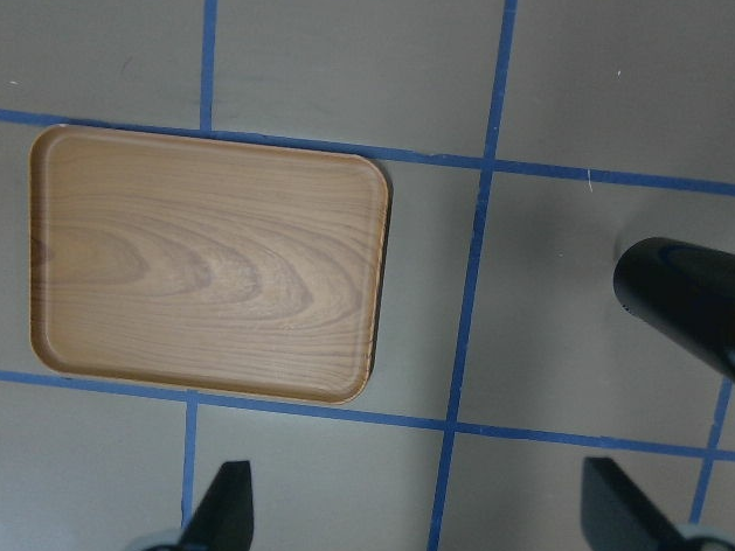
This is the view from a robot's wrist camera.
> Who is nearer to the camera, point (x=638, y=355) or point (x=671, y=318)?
The nearer one is point (x=671, y=318).
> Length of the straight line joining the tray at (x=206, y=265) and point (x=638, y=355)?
approx 39.7 cm
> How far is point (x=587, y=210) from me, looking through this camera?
The camera is 46.3 cm from point (x=587, y=210).
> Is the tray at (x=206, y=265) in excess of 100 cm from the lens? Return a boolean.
false
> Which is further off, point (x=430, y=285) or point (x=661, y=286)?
That would be point (x=430, y=285).
